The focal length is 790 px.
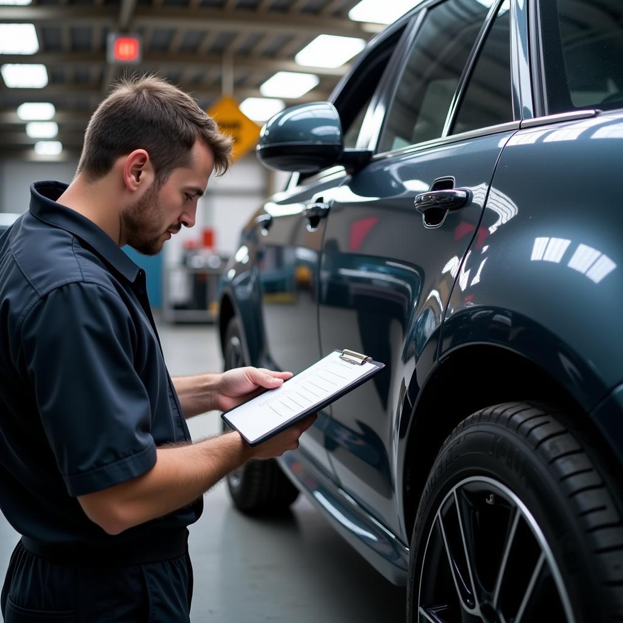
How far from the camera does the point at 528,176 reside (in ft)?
4.07

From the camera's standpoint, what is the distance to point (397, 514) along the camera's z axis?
166cm

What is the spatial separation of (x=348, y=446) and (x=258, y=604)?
29.5 inches

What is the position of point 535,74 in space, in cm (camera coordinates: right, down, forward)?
(41, -43, 144)

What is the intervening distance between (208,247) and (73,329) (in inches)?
577

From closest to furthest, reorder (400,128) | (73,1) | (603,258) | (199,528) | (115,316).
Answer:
(603,258), (115,316), (400,128), (199,528), (73,1)

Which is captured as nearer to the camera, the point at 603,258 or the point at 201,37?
the point at 603,258

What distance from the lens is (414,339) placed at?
1.50 metres

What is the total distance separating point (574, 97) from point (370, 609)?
161cm

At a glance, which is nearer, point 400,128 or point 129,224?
point 129,224

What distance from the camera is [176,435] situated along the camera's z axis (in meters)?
1.50

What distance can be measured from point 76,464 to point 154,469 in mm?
127

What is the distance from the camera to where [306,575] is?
2.64 meters

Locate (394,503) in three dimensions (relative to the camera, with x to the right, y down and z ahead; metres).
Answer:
(0.18, 0.41, 1.69)

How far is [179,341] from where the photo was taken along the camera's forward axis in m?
10.3

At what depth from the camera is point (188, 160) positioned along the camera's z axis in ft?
4.70

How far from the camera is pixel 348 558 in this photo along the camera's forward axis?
110 inches

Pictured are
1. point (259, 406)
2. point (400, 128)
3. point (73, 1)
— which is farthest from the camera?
point (73, 1)

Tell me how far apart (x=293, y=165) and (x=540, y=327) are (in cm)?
126

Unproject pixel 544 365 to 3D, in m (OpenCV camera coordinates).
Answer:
(0.32, 0.07, 1.07)

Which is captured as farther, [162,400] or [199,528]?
[199,528]

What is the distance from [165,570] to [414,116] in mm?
1306

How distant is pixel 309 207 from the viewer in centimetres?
232
